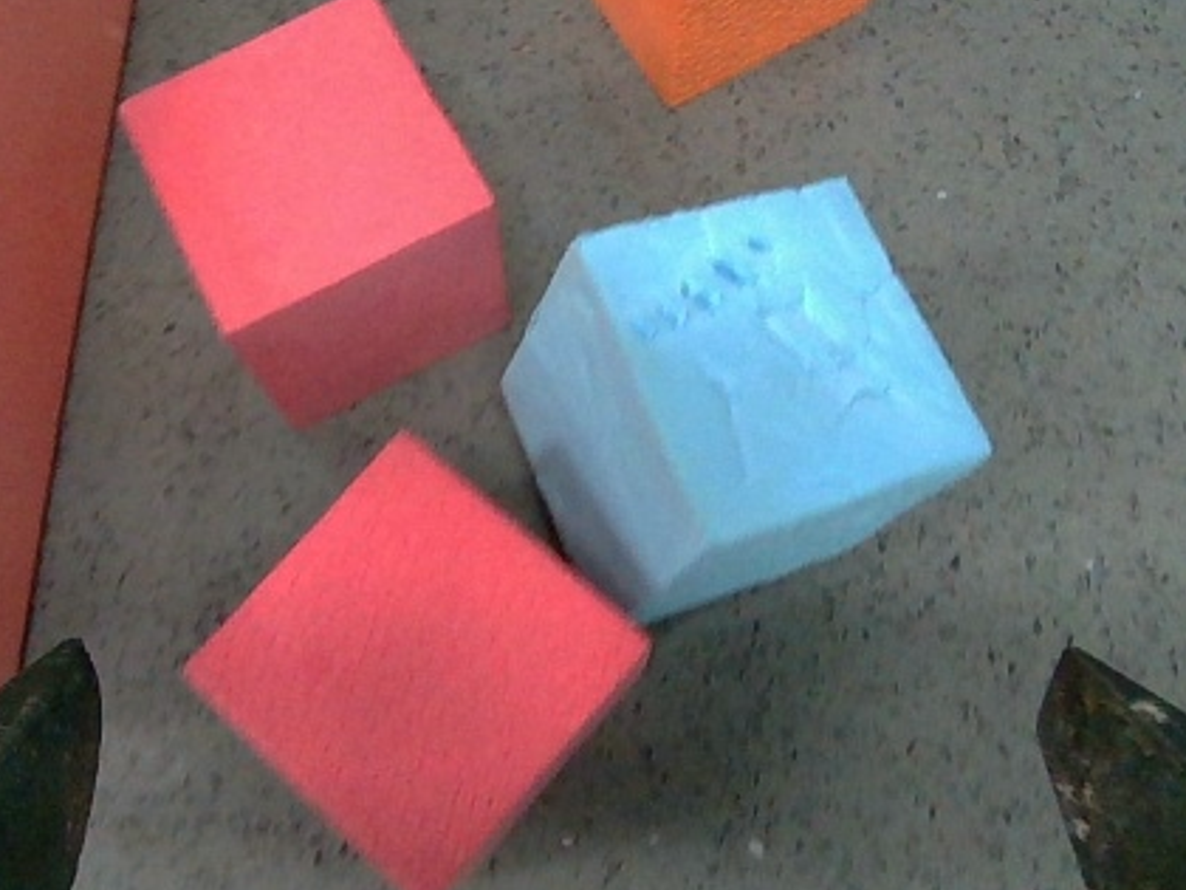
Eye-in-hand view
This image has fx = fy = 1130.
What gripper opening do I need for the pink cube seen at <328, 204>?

It measures about 0.058 m.

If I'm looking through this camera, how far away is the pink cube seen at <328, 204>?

Looks like 0.219 m.

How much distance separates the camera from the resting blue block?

The camera is 0.190 m from the resting blue block.

